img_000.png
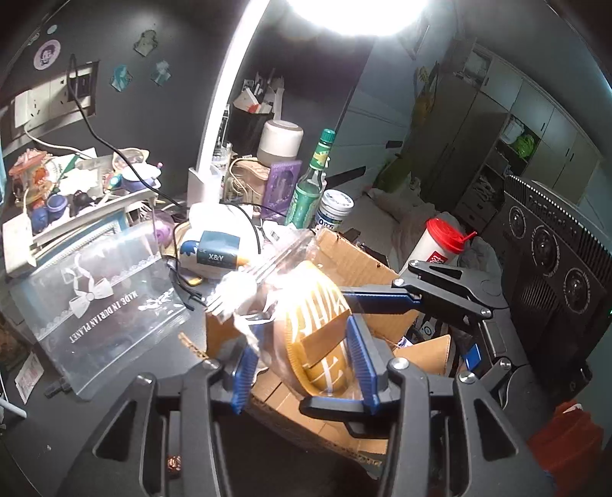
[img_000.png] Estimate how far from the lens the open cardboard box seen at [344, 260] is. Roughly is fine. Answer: Relative to the camera, the open cardboard box seen at [344, 260] sits at a depth of 26 centimeters.
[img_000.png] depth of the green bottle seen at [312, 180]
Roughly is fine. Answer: The distance between the camera and the green bottle seen at [312, 180] comes out to 41 centimeters.
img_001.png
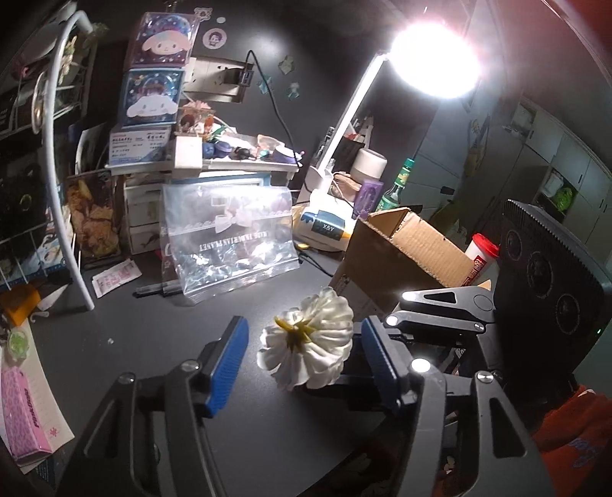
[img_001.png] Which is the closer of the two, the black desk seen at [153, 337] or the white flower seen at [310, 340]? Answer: Of the two, the black desk seen at [153, 337] and the white flower seen at [310, 340], the one nearest the camera is the white flower.
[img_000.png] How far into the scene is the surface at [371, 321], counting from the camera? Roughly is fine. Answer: From where the picture was taken, the surface at [371, 321] is about 26 centimeters away.
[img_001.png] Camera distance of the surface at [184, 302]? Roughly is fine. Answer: From where the picture was taken, the surface at [184, 302] is about 30 centimeters away.
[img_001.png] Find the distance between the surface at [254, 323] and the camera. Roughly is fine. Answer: Looking through the camera, the surface at [254, 323] is about 32 centimeters away.
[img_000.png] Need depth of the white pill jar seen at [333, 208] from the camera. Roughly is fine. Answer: From the look of it, the white pill jar seen at [333, 208] is 50 centimeters from the camera.
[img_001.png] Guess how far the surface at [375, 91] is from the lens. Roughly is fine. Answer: The range from the camera to the surface at [375, 91] is 58 centimeters.
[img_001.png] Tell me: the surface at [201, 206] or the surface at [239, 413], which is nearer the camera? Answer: Comparing how far the surface at [201, 206] and the surface at [239, 413] are from the camera, the nearer is the surface at [239, 413].
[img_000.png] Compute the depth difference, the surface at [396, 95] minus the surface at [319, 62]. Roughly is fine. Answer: The surface at [396, 95] is farther from the camera than the surface at [319, 62] by 63 centimeters.
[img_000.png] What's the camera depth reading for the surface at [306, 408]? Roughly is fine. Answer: Seen from the camera, the surface at [306, 408] lies at a depth of 8 centimeters.
